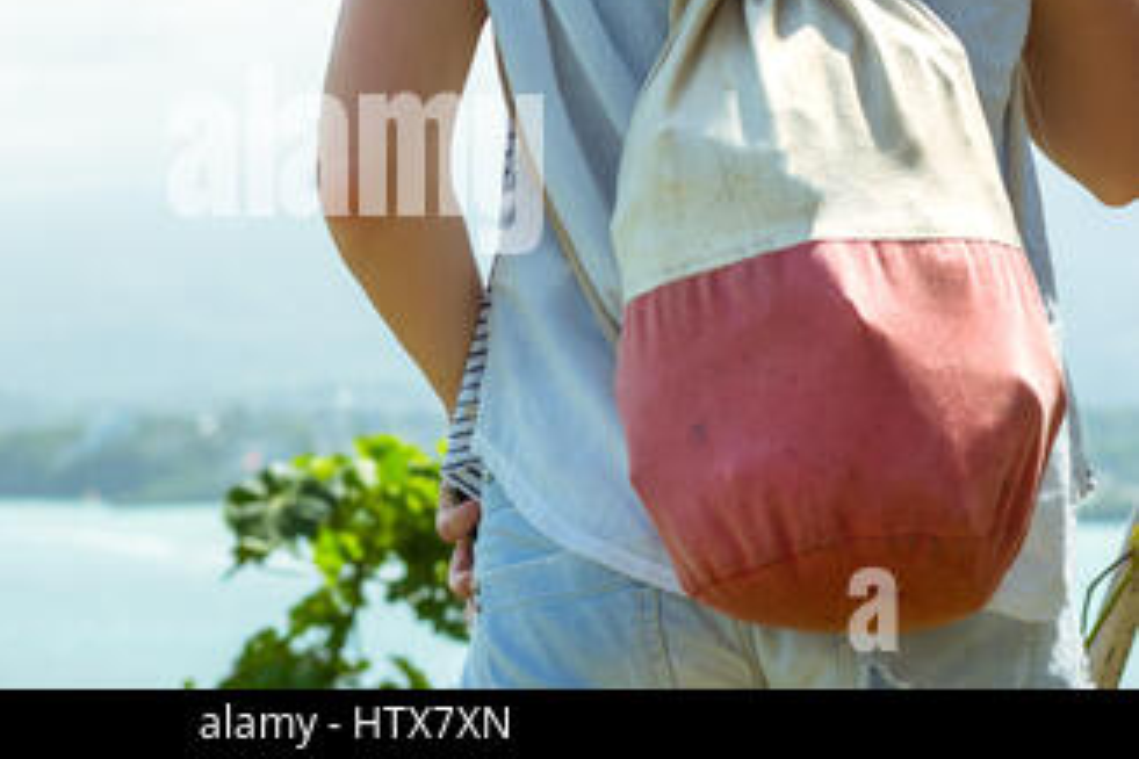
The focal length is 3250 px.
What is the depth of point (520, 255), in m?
2.054
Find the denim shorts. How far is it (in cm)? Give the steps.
Position in the image: (705, 642)
Endpoints: (482, 607), (1088, 684)
Apparent size = sqrt((1088 - 482)**2 + (684 - 607)**2) = 611 px
Actual size ~ 36.2 cm
Depth = focal length * actual size / apparent size = 3250 * 36.2 / 611 = 192.6 cm
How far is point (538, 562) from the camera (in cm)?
196.4
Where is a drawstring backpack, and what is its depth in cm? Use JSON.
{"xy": [820, 262], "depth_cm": 183.8}
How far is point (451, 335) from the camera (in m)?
2.195
